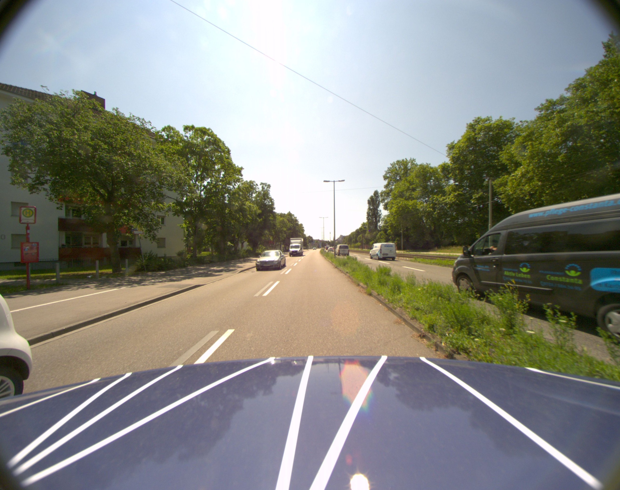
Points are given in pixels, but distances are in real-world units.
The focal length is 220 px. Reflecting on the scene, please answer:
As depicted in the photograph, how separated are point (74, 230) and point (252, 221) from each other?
17.2m

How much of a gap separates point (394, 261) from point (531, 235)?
18.5m

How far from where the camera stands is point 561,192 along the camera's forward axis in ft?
71.9

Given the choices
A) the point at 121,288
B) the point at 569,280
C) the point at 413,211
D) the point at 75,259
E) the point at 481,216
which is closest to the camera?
the point at 569,280

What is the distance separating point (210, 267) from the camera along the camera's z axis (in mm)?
18120

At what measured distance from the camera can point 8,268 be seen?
17.6 metres

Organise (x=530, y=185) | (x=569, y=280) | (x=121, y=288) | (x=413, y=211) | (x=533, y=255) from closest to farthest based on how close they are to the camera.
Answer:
(x=569, y=280) → (x=533, y=255) → (x=121, y=288) → (x=530, y=185) → (x=413, y=211)

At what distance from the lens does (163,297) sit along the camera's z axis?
7.45m

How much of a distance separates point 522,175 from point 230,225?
33702 millimetres

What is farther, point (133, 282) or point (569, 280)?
point (133, 282)

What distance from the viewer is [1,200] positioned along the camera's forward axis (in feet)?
56.8

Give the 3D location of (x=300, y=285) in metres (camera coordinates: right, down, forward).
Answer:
(-0.48, 1.67, 9.60)

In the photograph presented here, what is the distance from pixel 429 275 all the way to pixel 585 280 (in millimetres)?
8574

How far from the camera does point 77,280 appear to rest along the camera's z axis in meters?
11.4

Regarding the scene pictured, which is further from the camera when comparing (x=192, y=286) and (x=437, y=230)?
(x=437, y=230)

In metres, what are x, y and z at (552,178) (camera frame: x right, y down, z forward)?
(24.91, -7.12, 22.44)

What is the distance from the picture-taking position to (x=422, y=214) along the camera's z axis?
1816 inches

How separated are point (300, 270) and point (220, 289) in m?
6.64

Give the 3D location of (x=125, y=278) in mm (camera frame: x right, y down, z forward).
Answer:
(-10043, 1666, 11757)

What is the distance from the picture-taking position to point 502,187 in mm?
32596

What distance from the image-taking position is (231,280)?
11.8 meters

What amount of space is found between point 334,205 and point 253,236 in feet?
59.2

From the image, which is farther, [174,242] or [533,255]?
[174,242]
